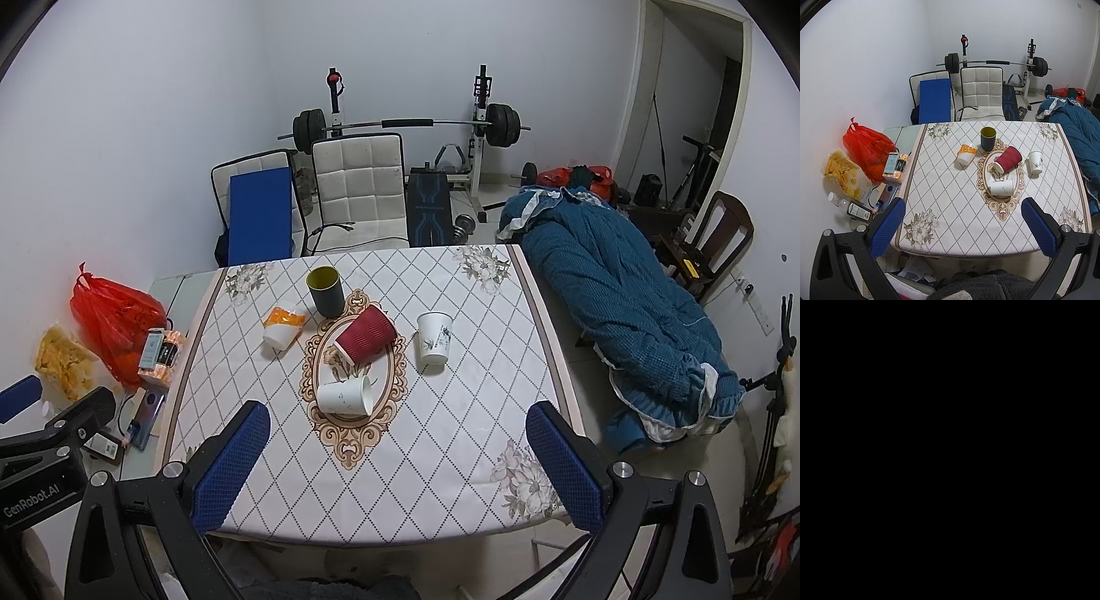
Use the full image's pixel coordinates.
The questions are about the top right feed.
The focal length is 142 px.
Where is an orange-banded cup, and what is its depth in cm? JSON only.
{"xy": [967, 154], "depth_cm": 61.6}
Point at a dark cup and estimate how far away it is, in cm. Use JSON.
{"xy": [988, 138], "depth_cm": 60.8}
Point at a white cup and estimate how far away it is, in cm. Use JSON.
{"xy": [1001, 188], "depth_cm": 51.5}
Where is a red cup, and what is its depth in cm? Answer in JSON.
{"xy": [1008, 159], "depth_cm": 57.8}
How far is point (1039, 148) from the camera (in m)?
0.67
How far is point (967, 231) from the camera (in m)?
0.48
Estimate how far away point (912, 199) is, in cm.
57.8
